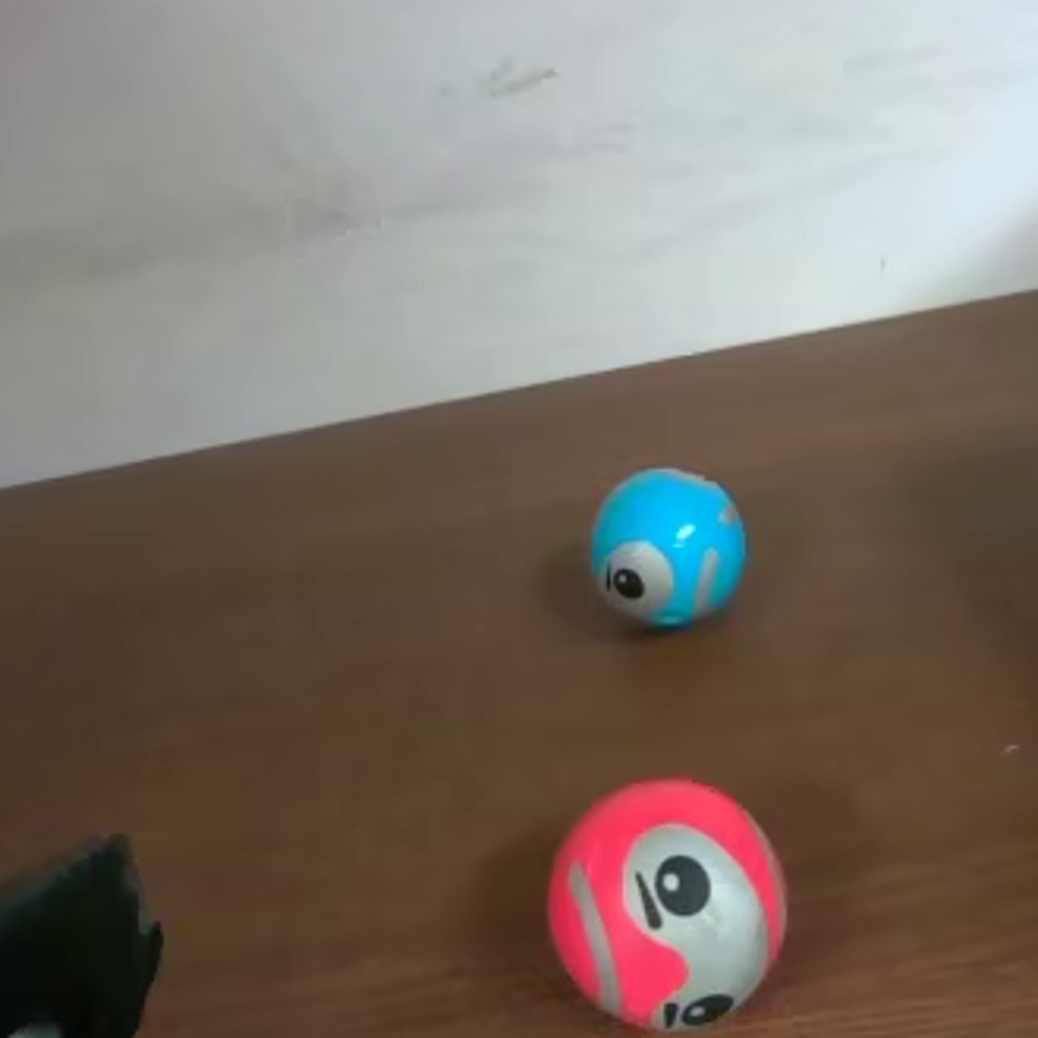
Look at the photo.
What's the z-distance of the red-and-grey ball seen at (x=665, y=907) from the camera?
1) 489mm
2) 226mm
2)
Across, is the blue ball seen at (x=665, y=530) bigger than 100mm?
1) Yes
2) No
2)
Would the red-and-grey ball seen at (x=665, y=907) go between two walls 30mm apart?
1) Yes
2) No
2)
